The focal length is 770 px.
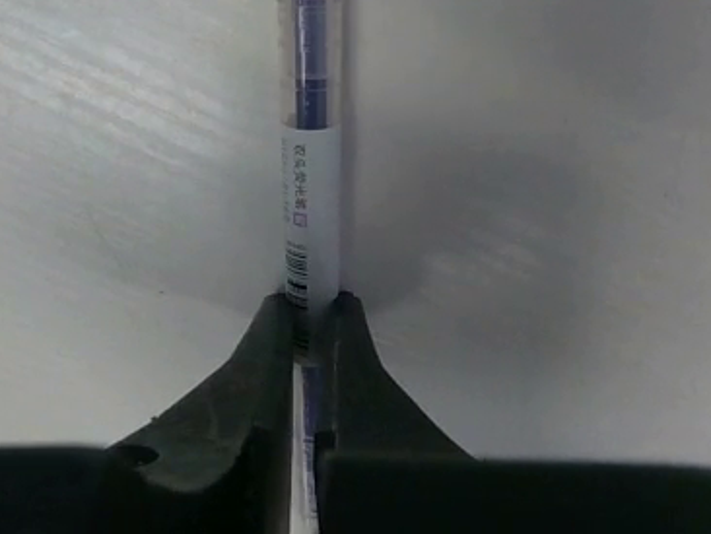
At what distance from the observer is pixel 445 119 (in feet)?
0.42

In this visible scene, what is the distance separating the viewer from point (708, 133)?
0.425ft

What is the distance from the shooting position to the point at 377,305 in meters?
0.15

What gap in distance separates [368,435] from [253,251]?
6.8 centimetres

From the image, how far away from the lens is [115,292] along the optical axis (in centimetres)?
14.9

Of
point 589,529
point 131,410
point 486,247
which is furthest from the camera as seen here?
point 131,410

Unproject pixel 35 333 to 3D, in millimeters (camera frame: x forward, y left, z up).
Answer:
(154, 65, -13)

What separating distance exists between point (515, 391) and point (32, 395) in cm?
10.2

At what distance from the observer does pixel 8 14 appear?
12.1 cm

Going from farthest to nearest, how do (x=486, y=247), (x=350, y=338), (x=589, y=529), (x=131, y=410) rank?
(x=131, y=410) > (x=486, y=247) > (x=350, y=338) > (x=589, y=529)

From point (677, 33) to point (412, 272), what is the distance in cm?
6.1

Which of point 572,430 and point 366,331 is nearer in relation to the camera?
point 366,331

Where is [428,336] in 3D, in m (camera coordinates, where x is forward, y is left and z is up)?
(0.153, -0.014, -0.014)

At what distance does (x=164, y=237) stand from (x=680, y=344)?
4.05 inches

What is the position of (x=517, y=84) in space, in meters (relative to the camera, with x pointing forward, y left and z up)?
(0.126, -0.027, 0.030)

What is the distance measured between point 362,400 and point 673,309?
0.08 metres

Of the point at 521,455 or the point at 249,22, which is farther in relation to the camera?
the point at 521,455

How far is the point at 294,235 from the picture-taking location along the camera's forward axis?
135mm

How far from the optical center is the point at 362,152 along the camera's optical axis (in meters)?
0.13

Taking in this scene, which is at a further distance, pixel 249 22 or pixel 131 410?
pixel 131 410

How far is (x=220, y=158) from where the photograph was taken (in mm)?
134

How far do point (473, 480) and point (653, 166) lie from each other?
0.11 meters

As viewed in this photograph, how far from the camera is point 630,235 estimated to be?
0.459ft
